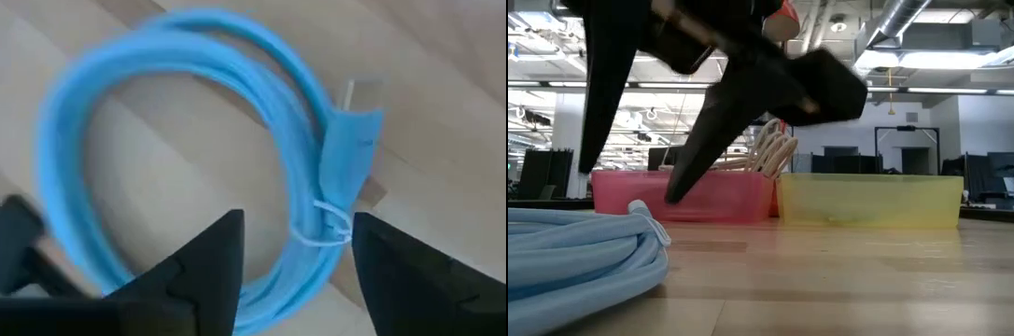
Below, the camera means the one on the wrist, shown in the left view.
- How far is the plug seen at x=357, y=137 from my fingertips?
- 3.1 cm
